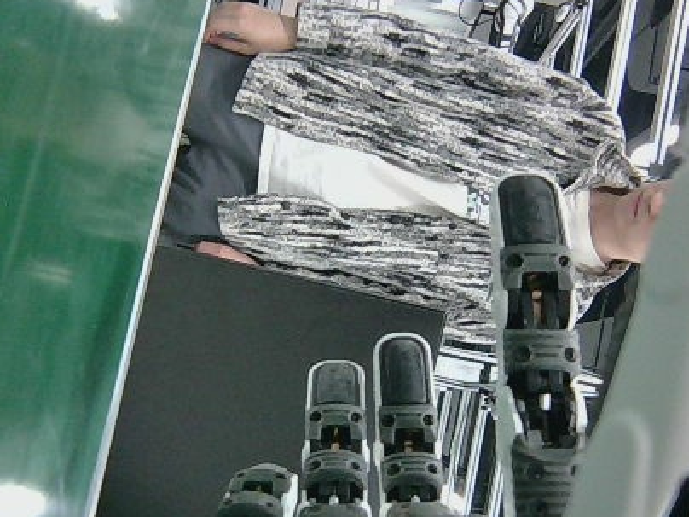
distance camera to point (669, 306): 72 millimetres
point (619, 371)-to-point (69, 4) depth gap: 60 millimetres
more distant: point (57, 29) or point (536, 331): point (536, 331)
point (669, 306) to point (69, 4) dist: 108 millimetres
